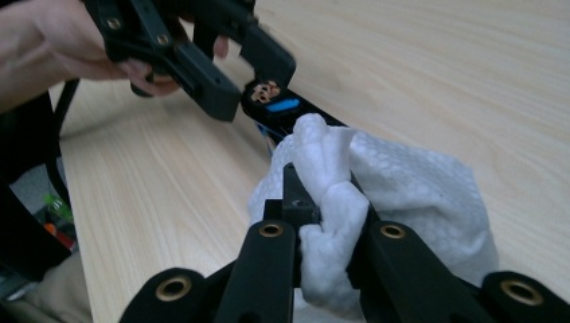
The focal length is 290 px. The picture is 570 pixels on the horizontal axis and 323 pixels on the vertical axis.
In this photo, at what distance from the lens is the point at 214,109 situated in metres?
0.148

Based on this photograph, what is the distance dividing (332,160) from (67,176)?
284 mm

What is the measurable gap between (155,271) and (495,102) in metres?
0.254

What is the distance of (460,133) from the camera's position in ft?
0.628

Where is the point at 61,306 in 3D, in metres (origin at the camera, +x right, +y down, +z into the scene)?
(-0.212, 0.137, 0.275)

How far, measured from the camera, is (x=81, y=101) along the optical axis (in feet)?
1.167

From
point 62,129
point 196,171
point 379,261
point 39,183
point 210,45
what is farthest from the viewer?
point 39,183

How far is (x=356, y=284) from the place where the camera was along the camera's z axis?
0.236 feet

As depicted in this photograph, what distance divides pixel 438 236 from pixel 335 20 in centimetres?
29.4

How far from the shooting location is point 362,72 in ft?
0.839

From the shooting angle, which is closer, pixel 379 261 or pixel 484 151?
pixel 379 261

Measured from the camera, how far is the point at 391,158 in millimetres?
90

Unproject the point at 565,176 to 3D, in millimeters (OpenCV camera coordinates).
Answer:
(153, 8, 158)

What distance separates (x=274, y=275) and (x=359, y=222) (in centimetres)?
2.7

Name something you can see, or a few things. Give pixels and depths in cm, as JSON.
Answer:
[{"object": "crumpled white tissue", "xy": [350, 202], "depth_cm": 7.4}]

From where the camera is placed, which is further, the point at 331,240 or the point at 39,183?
the point at 39,183

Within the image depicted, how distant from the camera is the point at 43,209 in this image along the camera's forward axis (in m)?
1.082

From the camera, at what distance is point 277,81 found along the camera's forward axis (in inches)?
6.86
